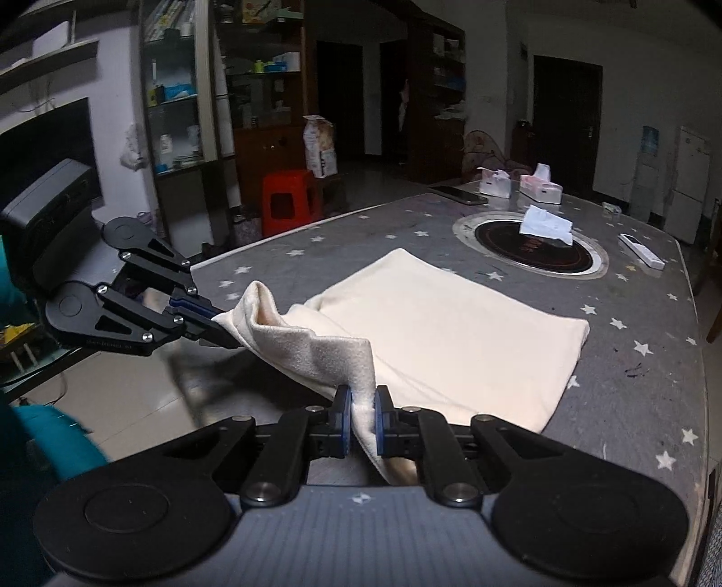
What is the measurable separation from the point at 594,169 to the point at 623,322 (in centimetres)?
476.0

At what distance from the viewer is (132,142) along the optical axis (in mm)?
1397

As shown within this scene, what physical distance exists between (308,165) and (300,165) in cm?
7.1

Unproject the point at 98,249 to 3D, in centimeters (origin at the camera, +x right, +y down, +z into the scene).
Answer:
(-20.4, -4.9, 19.8)

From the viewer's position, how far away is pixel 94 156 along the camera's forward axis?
4.249 feet

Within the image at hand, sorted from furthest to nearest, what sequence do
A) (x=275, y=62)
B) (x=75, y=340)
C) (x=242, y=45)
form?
(x=275, y=62) > (x=242, y=45) > (x=75, y=340)

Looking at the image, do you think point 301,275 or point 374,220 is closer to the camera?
point 301,275

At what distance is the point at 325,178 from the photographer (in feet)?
7.60

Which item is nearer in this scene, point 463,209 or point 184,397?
point 184,397

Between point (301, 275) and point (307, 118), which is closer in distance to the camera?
point (301, 275)

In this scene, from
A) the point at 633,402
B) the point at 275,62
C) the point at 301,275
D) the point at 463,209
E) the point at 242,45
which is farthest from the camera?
the point at 275,62

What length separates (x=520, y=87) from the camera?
3.44 m

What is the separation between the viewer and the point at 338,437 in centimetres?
9.2

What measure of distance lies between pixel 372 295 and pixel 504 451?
0.32 meters

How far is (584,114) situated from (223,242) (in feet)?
15.70

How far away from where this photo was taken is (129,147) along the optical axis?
140.5cm

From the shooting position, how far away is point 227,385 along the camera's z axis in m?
0.28

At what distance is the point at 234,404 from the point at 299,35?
2778mm

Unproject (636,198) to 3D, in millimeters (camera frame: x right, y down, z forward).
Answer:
(3741, -1552, 3204)

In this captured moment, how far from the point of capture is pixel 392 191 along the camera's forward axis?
3478 millimetres

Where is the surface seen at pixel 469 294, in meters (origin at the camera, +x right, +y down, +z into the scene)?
(0.131, -0.022, 0.391)

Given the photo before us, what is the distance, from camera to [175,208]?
5.546ft

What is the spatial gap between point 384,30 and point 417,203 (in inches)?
185.77
